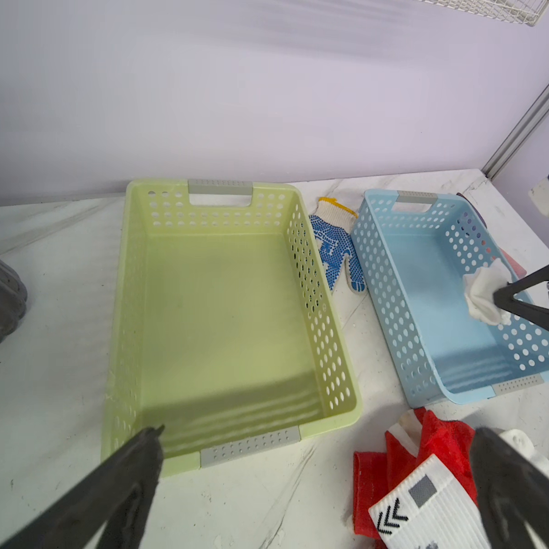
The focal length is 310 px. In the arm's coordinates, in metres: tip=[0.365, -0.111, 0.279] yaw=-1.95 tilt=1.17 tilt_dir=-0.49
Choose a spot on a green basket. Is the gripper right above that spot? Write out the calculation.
Green basket: pixel (134, 332)
Where the gripper would land: (250, 508)
Offset right in the picture ≈ -0.136 m
Offset up in the picture ≈ 0.130 m
Picture right, in the arm's axes = (cos(yaw), sin(yaw)) = (cos(-1.95), sin(-1.95)) = (-0.370, -0.929)
Picture up, in the arm's axes = (-sin(yaw), cos(yaw)) = (0.929, -0.370)
Move = offset right * picture right + offset up * picture up = -0.136 * (-0.370, -0.929) + 0.130 * (0.929, -0.370) = (0.171, 0.078) m
Goal = tip + move = (0.365, -0.111) + (0.171, 0.078) = (0.536, -0.033) m
Length of the move = sqrt(0.171^2 + 0.078^2) = 0.188 m
Lined up (within 0.02 m)? 0.188 >= 0.02, so no
